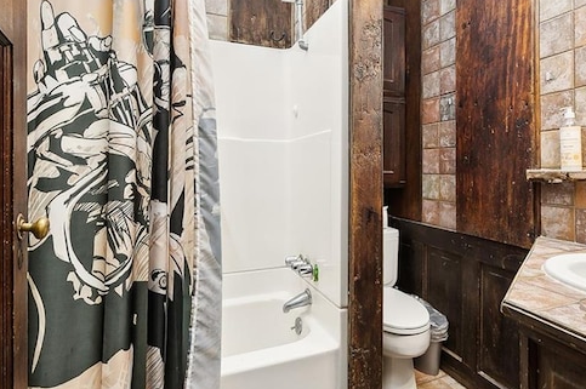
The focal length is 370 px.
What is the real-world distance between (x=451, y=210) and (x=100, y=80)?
1.94 m

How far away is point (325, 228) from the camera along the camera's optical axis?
5.62 feet

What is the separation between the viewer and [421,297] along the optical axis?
248 cm

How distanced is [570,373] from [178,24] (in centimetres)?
124

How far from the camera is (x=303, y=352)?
5.10 ft

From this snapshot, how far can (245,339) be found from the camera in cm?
212

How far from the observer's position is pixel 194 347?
110cm

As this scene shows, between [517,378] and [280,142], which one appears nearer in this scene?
[517,378]

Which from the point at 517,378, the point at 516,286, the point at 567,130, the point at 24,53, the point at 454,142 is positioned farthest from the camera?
the point at 454,142

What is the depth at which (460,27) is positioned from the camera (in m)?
2.03

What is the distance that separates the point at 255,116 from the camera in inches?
89.4

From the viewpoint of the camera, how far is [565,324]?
0.69 m

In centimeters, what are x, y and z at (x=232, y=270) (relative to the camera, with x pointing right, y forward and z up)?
(-35, 224, -44)

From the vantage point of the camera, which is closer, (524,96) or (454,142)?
(524,96)

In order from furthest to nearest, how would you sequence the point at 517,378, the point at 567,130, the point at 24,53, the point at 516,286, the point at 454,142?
the point at 454,142 > the point at 517,378 > the point at 567,130 > the point at 516,286 > the point at 24,53

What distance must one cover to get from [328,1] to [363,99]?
0.63 metres

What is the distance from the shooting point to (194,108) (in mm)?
1074

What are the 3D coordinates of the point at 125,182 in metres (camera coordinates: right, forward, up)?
(-0.41, 0.95, 0.03)

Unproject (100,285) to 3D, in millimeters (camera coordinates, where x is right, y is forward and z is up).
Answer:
(-459, 944, -216)

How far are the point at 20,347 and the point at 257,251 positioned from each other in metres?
1.55

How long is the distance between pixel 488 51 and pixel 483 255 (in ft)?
3.51

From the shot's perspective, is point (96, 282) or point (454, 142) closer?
point (96, 282)

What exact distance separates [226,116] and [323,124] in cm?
74
